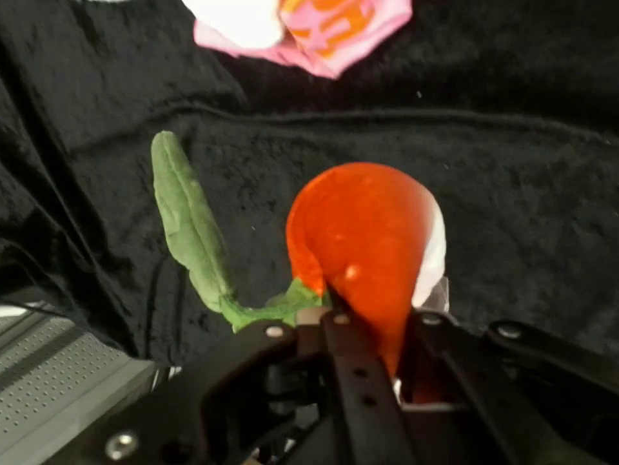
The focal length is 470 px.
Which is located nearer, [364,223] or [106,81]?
[364,223]

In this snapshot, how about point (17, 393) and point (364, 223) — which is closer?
point (364, 223)

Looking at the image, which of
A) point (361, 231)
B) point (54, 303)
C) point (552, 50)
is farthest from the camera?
point (54, 303)

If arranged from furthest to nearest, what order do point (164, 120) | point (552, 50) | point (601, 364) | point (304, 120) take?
point (164, 120) → point (304, 120) → point (552, 50) → point (601, 364)

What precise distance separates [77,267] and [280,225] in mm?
205

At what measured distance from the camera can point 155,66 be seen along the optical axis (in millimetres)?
380

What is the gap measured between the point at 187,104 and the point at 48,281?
0.212m

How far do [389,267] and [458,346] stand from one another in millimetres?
36

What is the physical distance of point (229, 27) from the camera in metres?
0.259

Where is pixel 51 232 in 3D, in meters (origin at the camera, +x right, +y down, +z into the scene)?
(-0.248, 0.000, 0.437)

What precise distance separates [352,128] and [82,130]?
0.251 metres

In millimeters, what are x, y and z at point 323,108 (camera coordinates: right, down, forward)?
(9, -89, 344)

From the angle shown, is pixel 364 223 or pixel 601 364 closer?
pixel 601 364

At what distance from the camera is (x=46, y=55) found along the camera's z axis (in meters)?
0.410

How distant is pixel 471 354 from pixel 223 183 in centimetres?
30.5

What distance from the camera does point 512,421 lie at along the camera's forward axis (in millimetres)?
84

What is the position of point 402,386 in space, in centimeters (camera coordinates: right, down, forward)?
(2.6, 4.3, 13.6)

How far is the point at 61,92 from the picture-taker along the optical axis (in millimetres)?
415

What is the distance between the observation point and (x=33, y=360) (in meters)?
1.196

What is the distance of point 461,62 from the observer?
12.23 inches

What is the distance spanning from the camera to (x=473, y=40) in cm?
30.6

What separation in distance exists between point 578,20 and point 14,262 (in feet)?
1.557

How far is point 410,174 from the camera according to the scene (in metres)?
0.337
